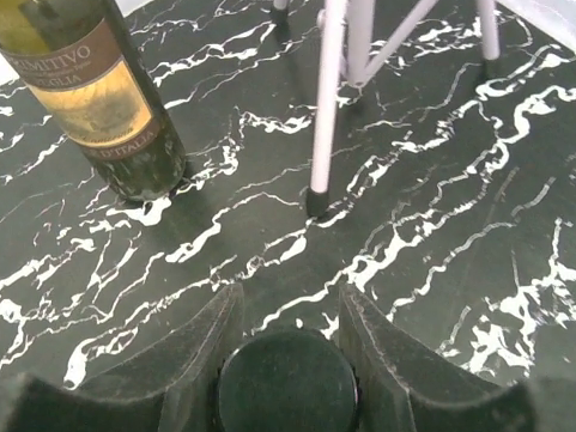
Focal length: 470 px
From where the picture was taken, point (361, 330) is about 4.1 in away.
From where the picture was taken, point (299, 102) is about 17.8 in away.
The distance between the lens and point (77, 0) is 10.0 in.
